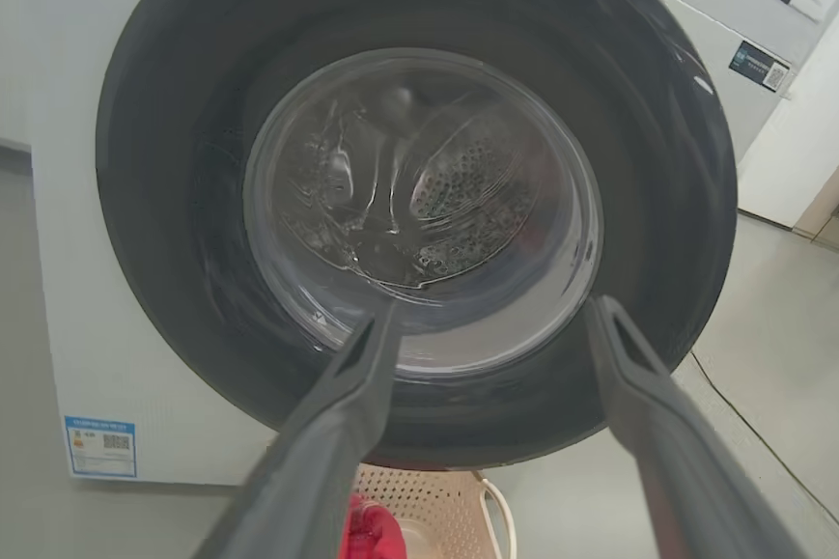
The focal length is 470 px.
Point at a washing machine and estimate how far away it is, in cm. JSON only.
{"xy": [390, 94], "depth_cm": 37.0}
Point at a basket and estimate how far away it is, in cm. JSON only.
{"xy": [433, 501], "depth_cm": 57.9}
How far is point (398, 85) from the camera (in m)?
0.365
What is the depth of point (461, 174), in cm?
42.2
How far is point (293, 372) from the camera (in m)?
0.428
